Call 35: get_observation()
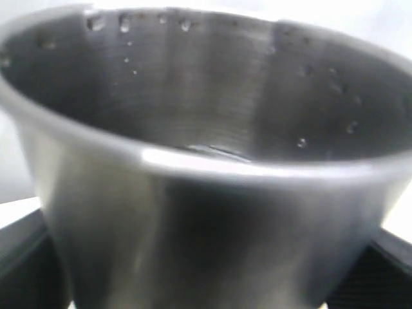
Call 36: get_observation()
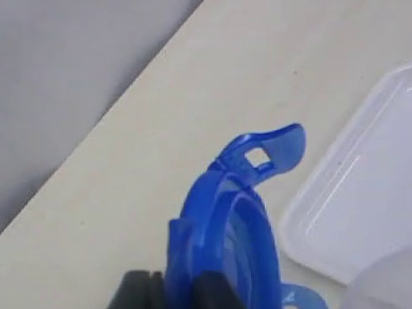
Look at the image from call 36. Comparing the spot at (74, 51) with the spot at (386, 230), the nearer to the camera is the spot at (386, 230).
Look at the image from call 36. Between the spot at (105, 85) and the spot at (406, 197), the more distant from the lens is the spot at (105, 85).
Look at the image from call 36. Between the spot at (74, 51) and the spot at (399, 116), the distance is 29.2cm.
